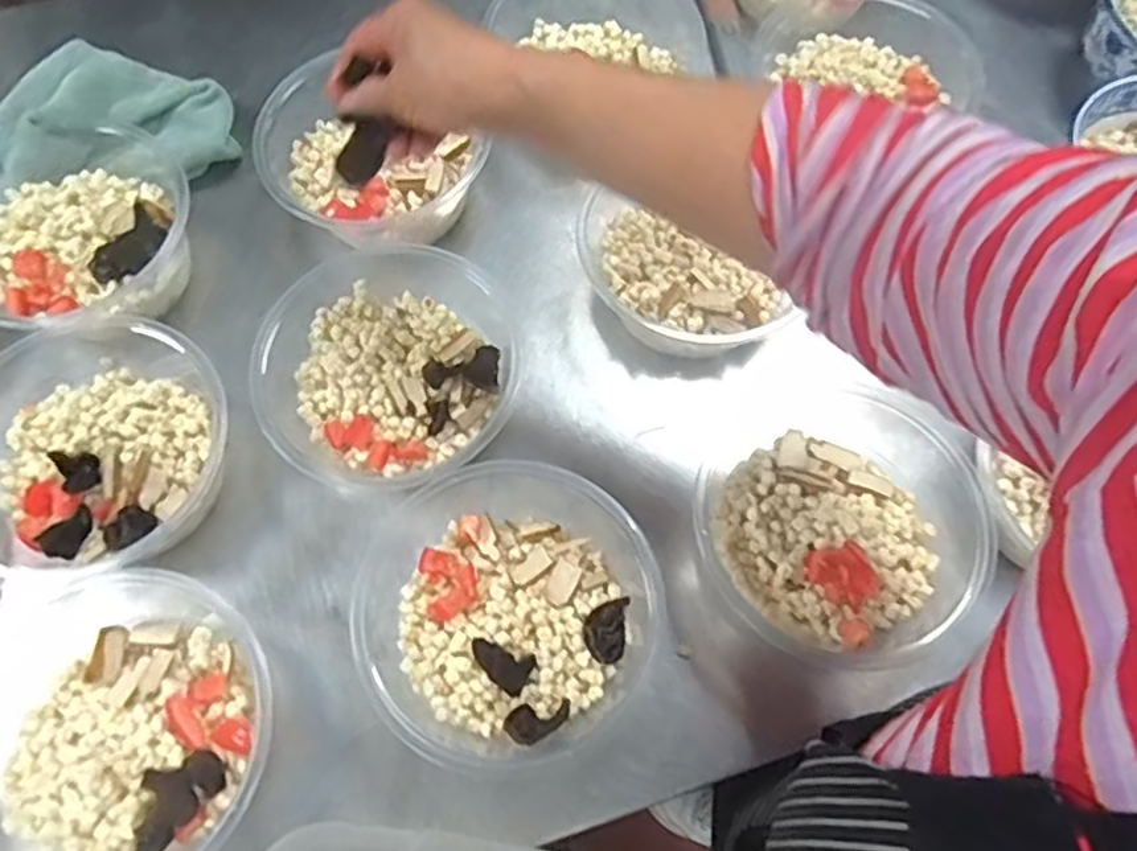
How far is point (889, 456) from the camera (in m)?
0.452
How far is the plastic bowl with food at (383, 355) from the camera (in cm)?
53.6
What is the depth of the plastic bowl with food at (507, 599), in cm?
46.9
